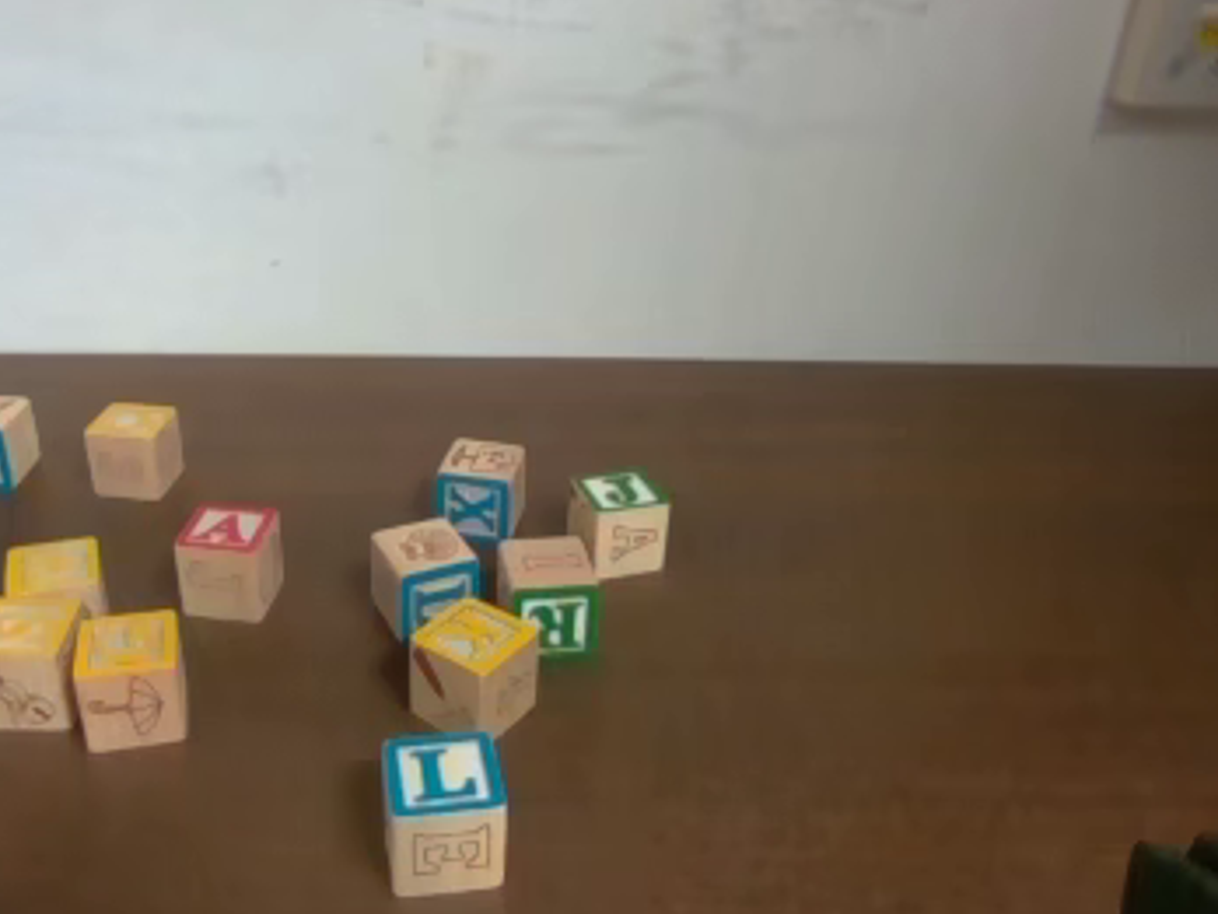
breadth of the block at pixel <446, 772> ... 3.1 cm.
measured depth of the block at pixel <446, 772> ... 30.5 cm.
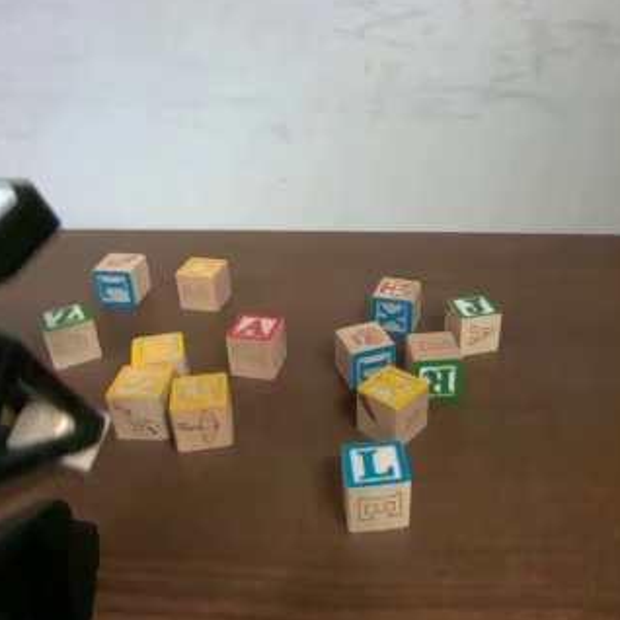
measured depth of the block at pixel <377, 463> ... 30.4 cm.
